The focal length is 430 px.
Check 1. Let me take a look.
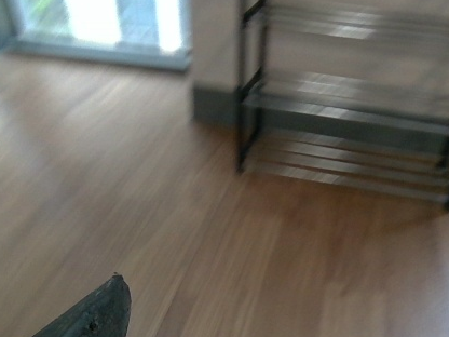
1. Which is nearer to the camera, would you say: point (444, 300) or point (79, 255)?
Point (444, 300).
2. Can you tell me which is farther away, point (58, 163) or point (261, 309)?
Point (58, 163).
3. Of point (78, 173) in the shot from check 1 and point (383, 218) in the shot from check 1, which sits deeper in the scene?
Point (78, 173) in the shot from check 1.
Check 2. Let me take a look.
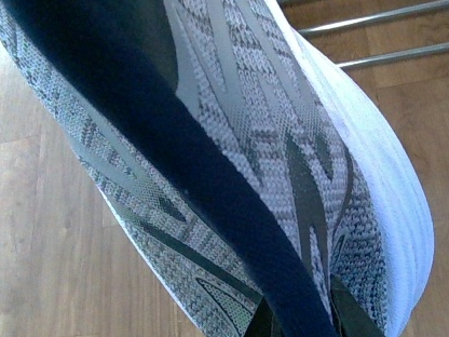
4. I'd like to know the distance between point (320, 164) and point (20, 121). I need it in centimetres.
70.4 cm.
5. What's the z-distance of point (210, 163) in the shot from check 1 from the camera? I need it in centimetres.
108.7 cm.
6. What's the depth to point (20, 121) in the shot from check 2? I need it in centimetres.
71.3 cm.
